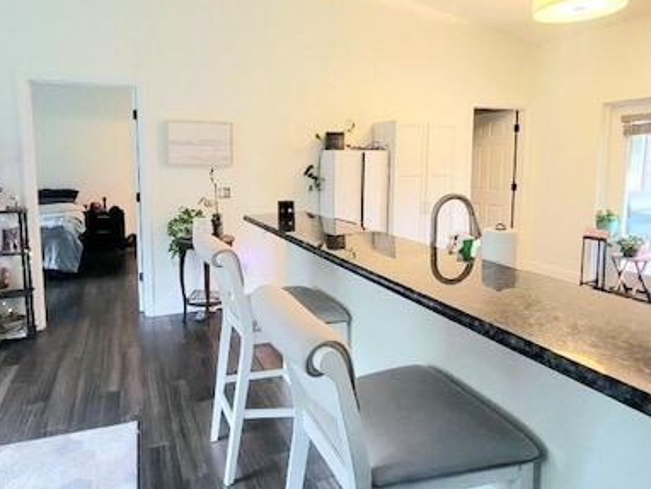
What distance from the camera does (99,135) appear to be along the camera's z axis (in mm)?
6912

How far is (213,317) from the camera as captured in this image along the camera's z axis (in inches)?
164

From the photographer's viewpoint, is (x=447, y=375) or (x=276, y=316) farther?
(x=447, y=375)

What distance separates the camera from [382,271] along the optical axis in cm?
135

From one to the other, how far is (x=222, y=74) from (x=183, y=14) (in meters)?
0.59

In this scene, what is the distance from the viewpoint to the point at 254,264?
4456mm

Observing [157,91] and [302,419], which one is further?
[157,91]

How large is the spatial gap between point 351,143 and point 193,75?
5.53ft

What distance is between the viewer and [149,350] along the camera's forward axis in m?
3.41

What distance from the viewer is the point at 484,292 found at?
44.9 inches

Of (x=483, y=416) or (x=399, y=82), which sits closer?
(x=483, y=416)

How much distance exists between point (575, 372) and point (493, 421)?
1.60 feet

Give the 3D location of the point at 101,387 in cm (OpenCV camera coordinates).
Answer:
(-137, 86, 284)

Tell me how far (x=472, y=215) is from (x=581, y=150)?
4.30m

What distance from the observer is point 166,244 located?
4106 millimetres

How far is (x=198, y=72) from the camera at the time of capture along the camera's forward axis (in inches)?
155

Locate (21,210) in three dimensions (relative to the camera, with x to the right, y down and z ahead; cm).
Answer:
(-237, -27, 349)

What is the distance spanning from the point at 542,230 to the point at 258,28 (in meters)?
4.03

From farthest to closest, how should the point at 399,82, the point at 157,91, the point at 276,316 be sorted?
the point at 399,82 → the point at 157,91 → the point at 276,316

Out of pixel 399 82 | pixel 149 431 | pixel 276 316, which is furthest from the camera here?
pixel 399 82

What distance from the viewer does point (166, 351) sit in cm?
339

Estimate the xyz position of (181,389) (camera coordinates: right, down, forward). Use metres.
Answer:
(-0.87, 0.86, 2.84)

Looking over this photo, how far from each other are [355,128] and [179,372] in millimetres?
2880
